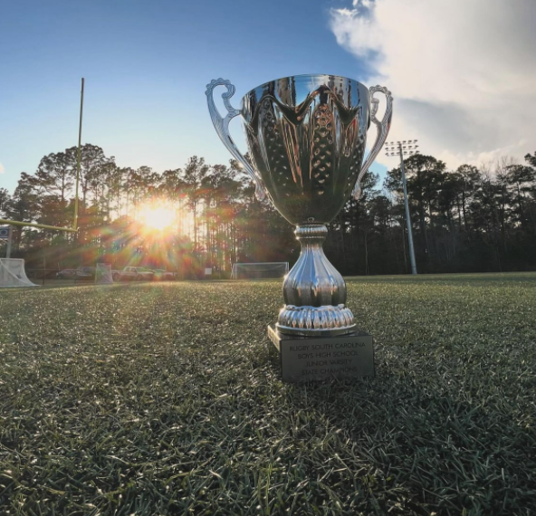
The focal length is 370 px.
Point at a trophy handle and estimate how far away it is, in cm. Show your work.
Position in the image: (224, 130)
Edges: (211, 81), (260, 200)
Size in pixels = √((260 − 211)² + (200 − 81)²) = 129 px
Real size ≈ 21.6 cm
Distance = focal length × real size / size in pixels = 370 × 21.6 / 129 = 62.0 cm
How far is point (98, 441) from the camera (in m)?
0.329
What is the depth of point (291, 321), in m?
0.504
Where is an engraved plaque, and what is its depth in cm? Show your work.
Position in the image: (323, 356)
Edges: (279, 355), (373, 358)
Size in pixels = √((373 − 279)² + (358 − 355)²) = 94 px
Real size ≈ 11.2 cm
Distance = focal length × real size / size in pixels = 370 × 11.2 / 94 = 44.1 cm
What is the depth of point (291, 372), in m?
0.441
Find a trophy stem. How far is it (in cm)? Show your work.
Position in the image: (314, 291)
Edges: (309, 224), (318, 336)
Size in pixels = √((318 − 309)² + (336 − 224)²) = 112 px
Real size ≈ 15.5 cm
Distance = focal length × real size / size in pixels = 370 × 15.5 / 112 = 51.2 cm
